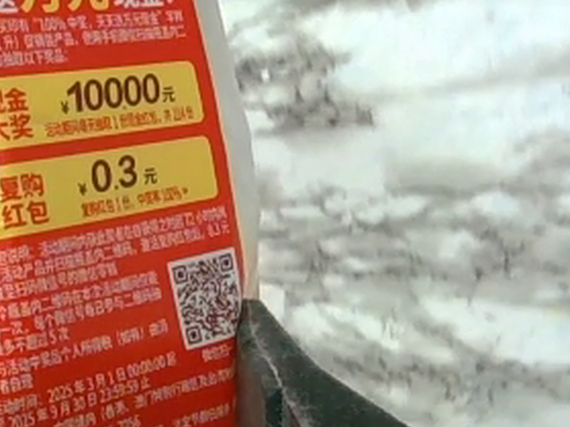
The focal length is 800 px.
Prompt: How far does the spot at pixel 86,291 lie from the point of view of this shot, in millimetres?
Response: 120 mm

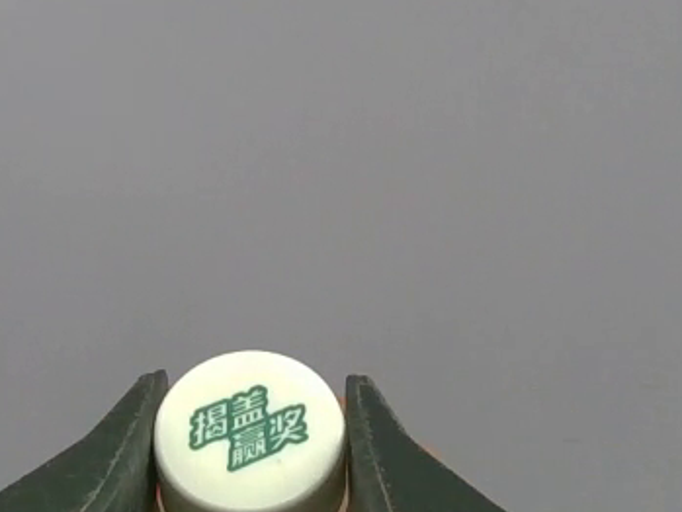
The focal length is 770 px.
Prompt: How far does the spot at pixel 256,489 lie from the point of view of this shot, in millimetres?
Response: 109 mm

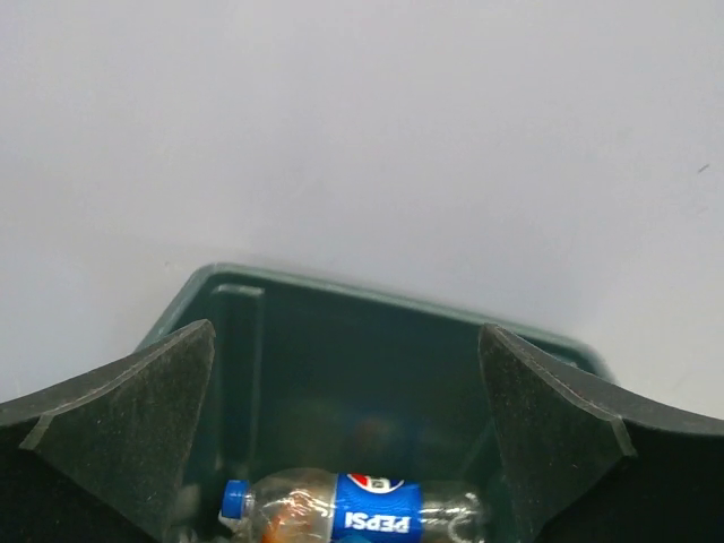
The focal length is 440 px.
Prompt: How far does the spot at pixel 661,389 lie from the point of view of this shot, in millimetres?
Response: 371 mm

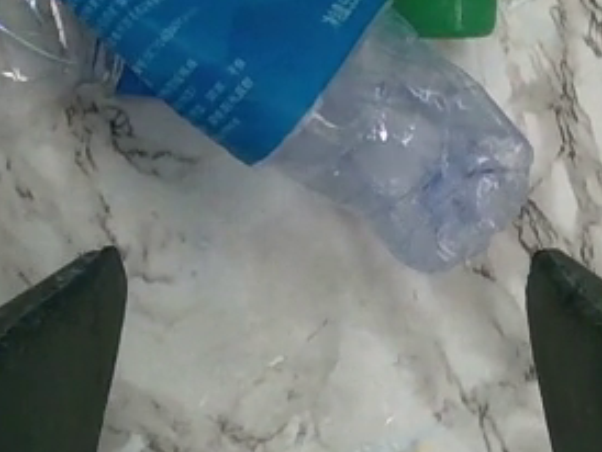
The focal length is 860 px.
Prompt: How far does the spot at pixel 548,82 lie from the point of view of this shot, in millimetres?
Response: 261 mm

